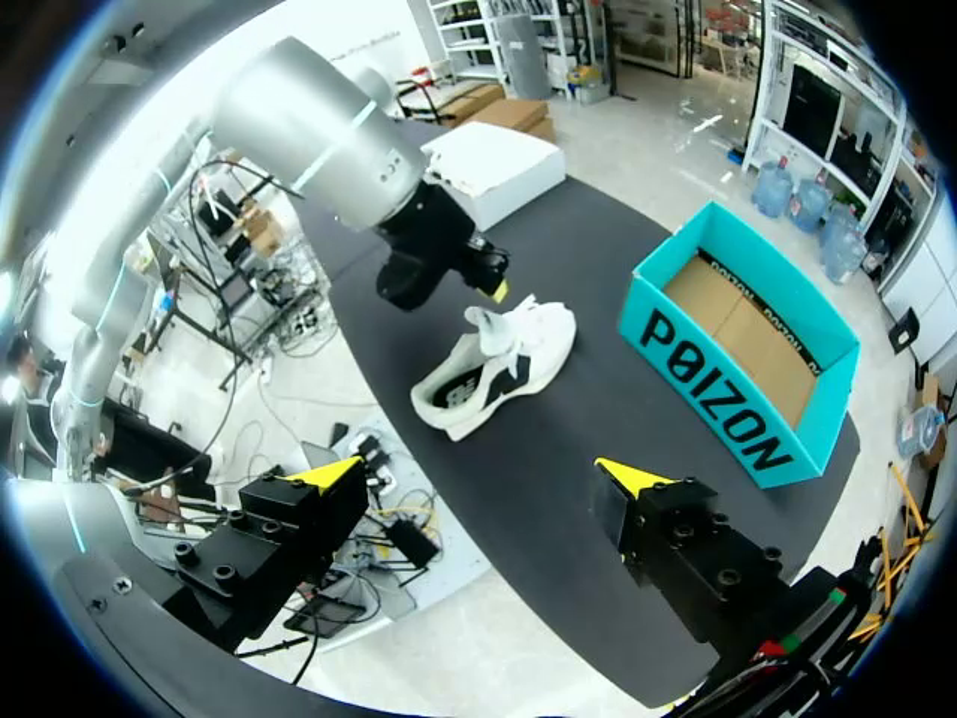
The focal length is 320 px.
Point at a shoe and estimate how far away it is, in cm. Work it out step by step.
Position in the image: (519, 347)
Edges: (448, 434), (538, 304)
Span in pixels = √((538 − 448)² + (434 − 304)²) = 158 px
Physical span ≈ 25.0 cm
Depth = focal length × physical span / span in pixels = 320 × 25.0 / 158 = 50.6 cm
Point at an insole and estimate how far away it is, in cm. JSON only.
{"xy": [456, 389], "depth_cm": 49.6}
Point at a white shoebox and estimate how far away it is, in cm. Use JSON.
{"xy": [494, 168], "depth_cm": 66.1}
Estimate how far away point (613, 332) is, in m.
0.52
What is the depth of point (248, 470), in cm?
144.6
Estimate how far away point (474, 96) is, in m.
2.15
